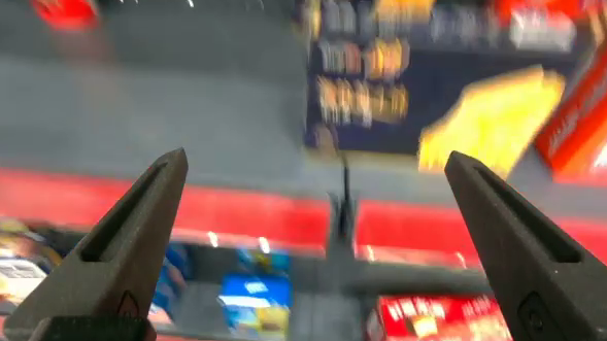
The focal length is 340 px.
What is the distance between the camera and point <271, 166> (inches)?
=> 10.4 inches.
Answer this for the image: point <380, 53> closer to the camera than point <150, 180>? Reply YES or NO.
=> NO.
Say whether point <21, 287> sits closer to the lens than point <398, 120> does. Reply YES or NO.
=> NO.
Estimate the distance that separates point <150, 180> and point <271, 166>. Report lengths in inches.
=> 6.5 inches.
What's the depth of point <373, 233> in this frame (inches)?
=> 10.3 inches.
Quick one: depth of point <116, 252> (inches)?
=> 3.1 inches.
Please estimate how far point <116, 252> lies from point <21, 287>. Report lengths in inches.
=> 26.1 inches.
